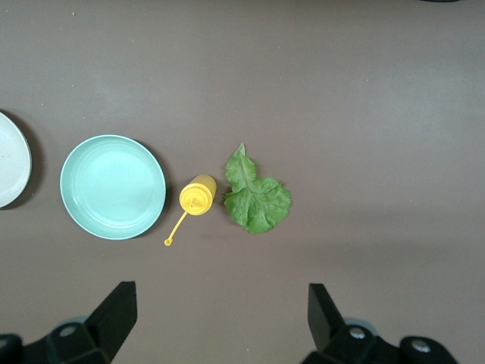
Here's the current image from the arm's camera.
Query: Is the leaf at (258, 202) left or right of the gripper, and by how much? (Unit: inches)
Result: 1.6 in to the right
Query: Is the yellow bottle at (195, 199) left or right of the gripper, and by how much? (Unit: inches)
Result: 2.2 in to the left
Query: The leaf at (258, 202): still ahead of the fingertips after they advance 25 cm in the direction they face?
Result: yep
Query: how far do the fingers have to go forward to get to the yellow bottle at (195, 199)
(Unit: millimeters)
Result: about 252 mm
